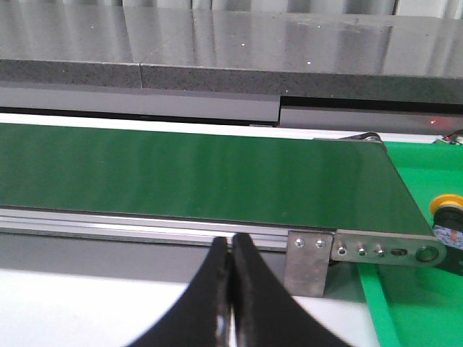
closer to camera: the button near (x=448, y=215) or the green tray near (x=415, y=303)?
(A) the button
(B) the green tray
B
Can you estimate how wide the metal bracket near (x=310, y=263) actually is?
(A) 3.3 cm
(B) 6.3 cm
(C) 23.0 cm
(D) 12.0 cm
A
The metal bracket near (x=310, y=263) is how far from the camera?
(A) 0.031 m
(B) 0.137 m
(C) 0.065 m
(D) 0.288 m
D
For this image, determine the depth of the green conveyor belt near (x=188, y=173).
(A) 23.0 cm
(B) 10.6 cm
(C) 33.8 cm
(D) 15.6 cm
C
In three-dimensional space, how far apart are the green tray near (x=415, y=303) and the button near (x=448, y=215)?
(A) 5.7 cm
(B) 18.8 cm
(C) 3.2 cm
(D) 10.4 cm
D
